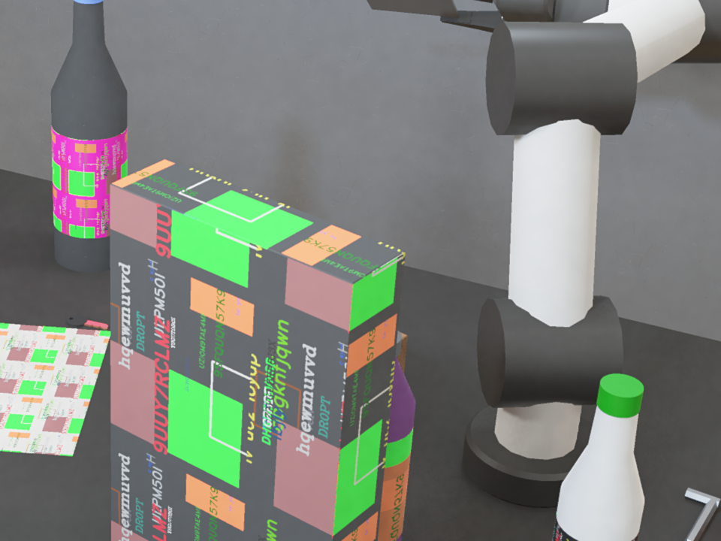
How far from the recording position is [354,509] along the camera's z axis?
1.10m

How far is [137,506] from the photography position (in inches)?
47.50

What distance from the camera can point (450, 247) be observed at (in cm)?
208.9

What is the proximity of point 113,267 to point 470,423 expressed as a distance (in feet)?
1.33

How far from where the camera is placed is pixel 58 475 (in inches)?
52.81

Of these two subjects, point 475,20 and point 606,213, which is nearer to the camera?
point 475,20

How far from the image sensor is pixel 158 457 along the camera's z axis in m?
1.17

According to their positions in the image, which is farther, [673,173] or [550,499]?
[673,173]

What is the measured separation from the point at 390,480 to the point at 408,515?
0.10m

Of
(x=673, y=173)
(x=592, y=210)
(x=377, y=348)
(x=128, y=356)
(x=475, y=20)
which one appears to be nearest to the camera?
(x=377, y=348)

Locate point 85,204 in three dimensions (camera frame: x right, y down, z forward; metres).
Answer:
(-0.280, -0.067, 1.614)

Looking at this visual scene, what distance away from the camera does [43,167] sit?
7.442 ft

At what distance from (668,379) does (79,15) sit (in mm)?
673

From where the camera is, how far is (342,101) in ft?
6.73

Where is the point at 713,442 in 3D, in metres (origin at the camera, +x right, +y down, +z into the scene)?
(0.323, 0.158, 1.456)

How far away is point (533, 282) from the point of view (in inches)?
51.15

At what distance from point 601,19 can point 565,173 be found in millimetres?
189
